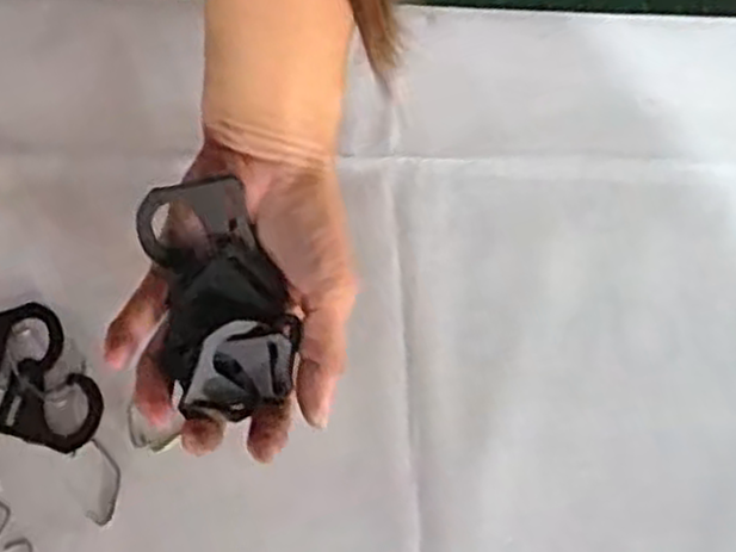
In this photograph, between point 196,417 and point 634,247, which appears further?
point 634,247

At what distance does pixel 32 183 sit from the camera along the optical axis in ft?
1.408

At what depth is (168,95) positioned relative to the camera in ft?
1.452

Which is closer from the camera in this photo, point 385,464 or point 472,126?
point 385,464

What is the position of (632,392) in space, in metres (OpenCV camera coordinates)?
(0.117, 0.053, 0.438)

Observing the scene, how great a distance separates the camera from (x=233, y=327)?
1.176ft

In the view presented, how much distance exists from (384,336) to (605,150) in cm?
14.6

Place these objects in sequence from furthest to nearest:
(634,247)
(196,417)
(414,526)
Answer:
(634,247), (414,526), (196,417)

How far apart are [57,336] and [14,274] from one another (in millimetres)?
37

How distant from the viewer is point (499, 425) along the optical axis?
1.406ft

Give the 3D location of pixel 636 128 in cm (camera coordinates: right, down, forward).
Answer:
(13.0, -7.3, 48.2)

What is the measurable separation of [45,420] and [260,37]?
7.58 inches

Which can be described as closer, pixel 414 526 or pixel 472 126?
pixel 414 526

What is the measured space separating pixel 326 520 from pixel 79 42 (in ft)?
0.841

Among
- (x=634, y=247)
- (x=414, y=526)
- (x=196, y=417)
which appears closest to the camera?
(x=196, y=417)

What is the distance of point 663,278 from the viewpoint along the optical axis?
460mm

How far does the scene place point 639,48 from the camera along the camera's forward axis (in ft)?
1.606

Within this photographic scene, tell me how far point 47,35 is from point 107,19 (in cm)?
3.1

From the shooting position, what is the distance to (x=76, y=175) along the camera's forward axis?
16.95 inches

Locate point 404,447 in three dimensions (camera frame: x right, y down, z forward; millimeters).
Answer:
(15, 77, 423)

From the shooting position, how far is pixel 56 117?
1.435ft

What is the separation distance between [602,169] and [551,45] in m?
0.067

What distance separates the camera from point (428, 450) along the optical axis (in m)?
0.424
